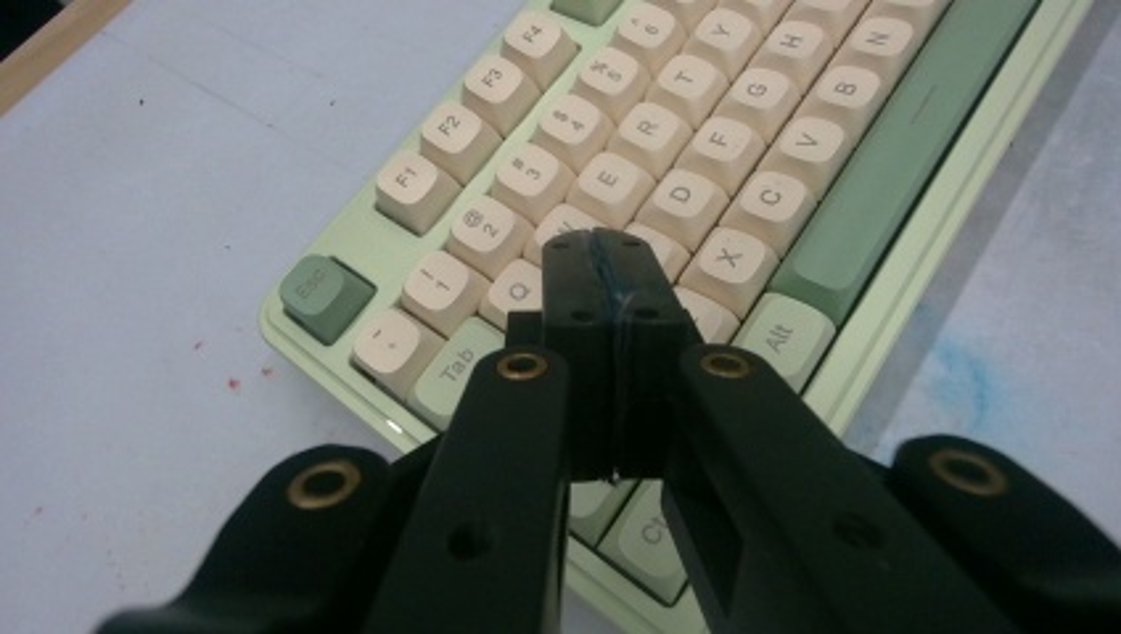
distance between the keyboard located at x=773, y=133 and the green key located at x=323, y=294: 12.2 centimeters
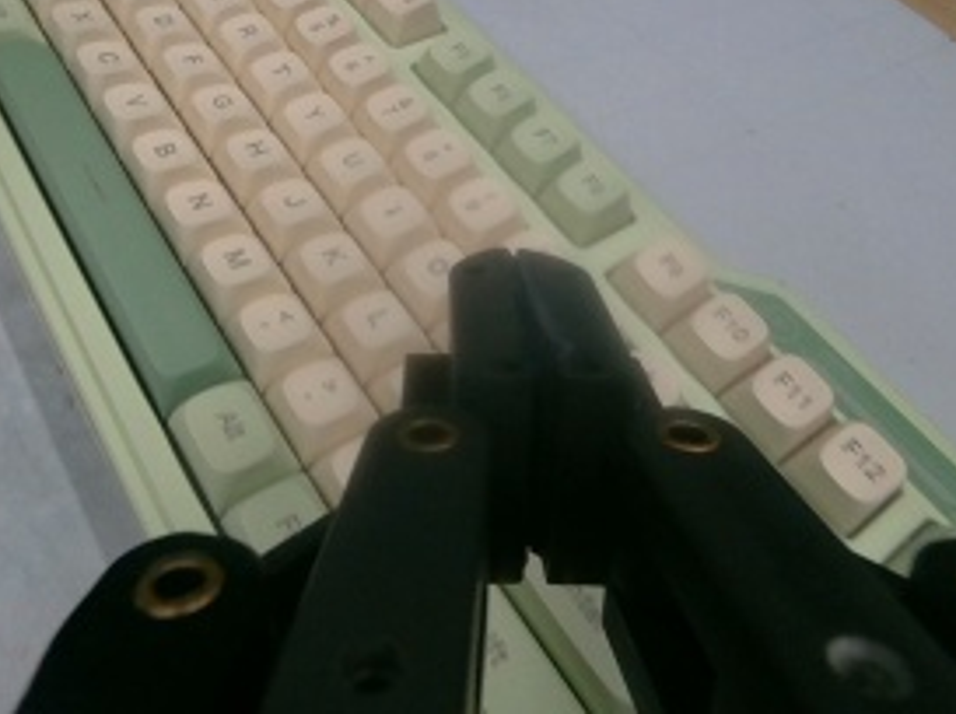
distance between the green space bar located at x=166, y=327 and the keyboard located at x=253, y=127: 6.3 centimeters
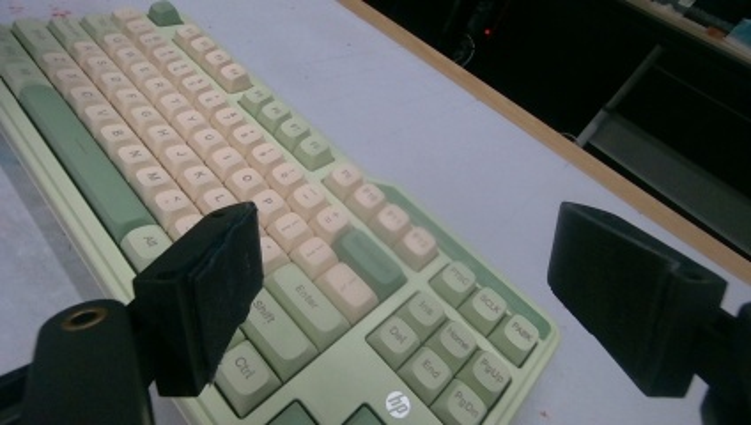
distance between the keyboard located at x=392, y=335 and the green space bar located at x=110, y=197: 14.3 centimeters
